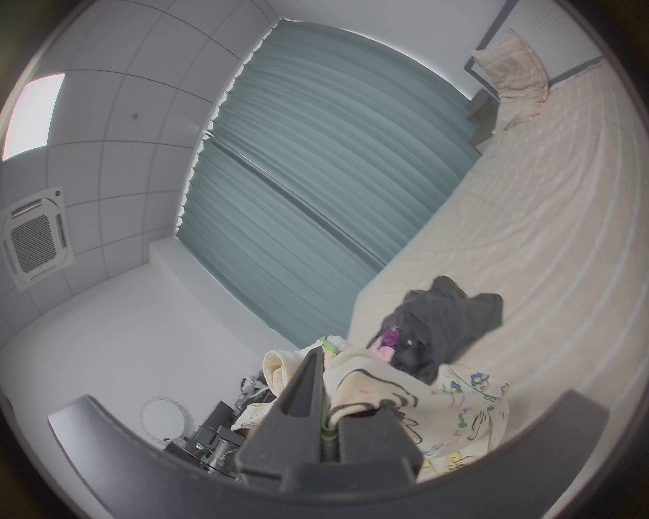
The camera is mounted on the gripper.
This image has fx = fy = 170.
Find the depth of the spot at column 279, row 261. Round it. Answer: 1.8 meters
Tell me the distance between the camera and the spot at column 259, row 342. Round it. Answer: 1.9 meters
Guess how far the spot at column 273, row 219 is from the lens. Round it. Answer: 1.7 meters
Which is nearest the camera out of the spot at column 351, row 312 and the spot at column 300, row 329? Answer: the spot at column 351, row 312
